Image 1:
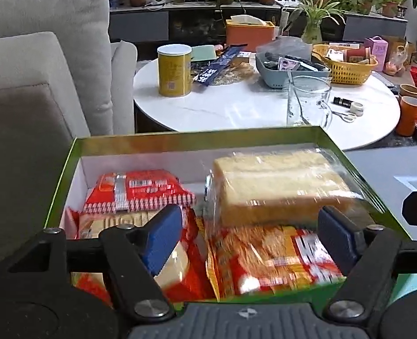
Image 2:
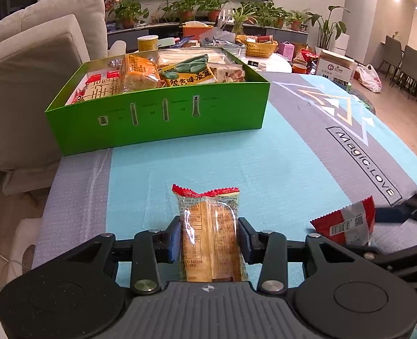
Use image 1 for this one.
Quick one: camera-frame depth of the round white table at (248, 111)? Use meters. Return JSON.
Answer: {"answer_m": 0.736}
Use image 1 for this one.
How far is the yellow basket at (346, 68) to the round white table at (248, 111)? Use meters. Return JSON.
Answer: {"answer_m": 0.345}
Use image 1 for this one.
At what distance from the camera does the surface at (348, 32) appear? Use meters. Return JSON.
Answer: {"answer_m": 2.215}
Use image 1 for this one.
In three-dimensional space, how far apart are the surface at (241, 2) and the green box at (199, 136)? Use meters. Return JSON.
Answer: {"answer_m": 2.050}
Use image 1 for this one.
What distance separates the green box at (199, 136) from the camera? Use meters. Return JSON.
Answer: {"answer_m": 0.342}
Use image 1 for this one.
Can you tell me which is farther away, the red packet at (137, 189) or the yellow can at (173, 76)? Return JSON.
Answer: {"answer": "yellow can"}
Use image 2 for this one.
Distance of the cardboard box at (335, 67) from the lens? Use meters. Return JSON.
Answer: {"answer_m": 0.642}
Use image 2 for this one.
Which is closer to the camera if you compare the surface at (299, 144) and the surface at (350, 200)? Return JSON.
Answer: {"answer": "surface at (350, 200)"}
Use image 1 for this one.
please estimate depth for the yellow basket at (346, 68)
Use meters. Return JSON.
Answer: {"answer_m": 0.842}
